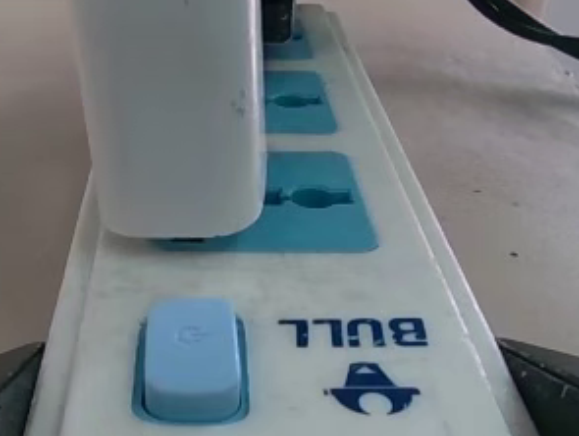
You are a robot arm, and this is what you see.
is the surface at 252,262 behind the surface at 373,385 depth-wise yes
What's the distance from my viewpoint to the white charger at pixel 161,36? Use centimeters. 9.1 centimetres
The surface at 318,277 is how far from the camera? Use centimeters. 10.7 centimetres
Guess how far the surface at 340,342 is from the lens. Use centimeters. 9.5 centimetres
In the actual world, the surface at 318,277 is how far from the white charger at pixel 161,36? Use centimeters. 3.8 centimetres
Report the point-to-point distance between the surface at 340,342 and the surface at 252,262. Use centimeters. 2.0 centimetres
